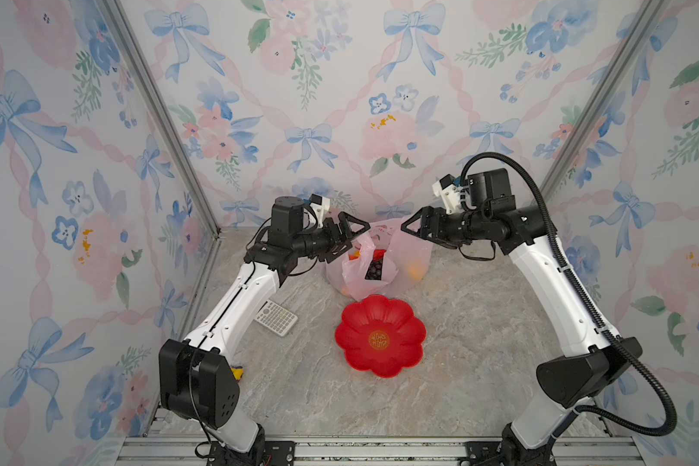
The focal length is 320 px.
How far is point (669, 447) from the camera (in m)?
0.696
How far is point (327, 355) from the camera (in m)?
0.923
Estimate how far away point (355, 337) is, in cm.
95.5
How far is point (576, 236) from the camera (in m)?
1.002
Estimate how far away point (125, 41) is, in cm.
76.4
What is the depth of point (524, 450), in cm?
64.1
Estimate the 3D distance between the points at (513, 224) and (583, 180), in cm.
67.2
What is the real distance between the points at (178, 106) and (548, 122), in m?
1.085
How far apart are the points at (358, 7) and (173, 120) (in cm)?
59.8
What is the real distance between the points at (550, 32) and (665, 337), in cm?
75.8
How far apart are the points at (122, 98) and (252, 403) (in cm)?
82.2
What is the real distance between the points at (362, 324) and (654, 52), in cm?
98.2
